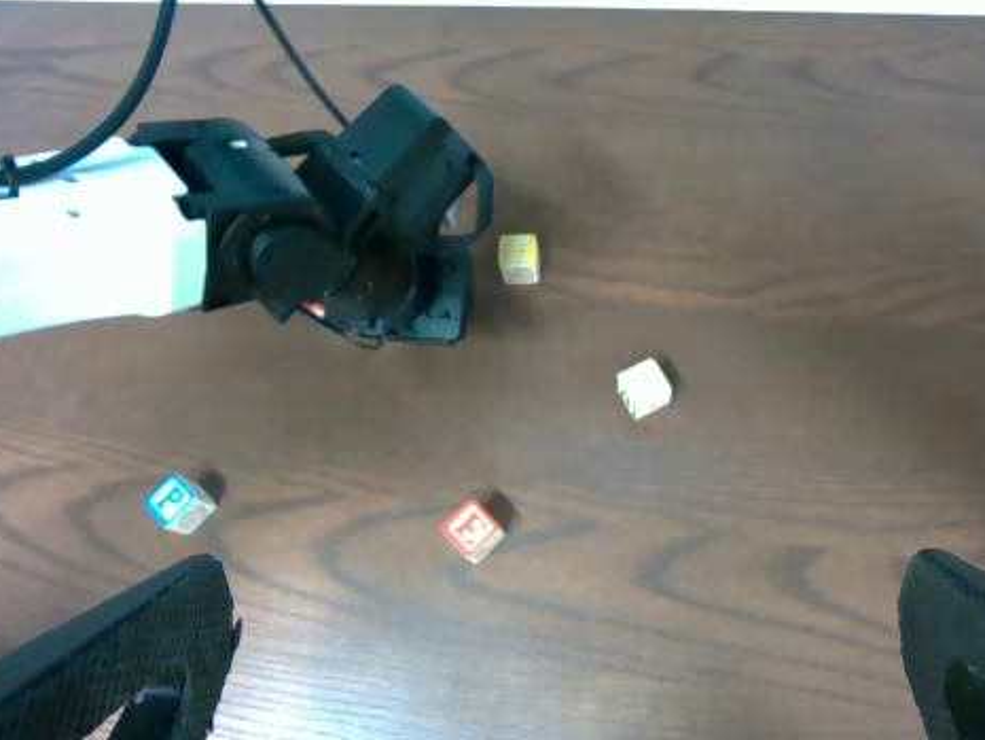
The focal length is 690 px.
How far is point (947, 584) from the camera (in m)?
0.083
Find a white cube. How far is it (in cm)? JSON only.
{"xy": [183, 505], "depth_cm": 49.9}
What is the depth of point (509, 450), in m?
0.528
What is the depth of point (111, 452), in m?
0.554
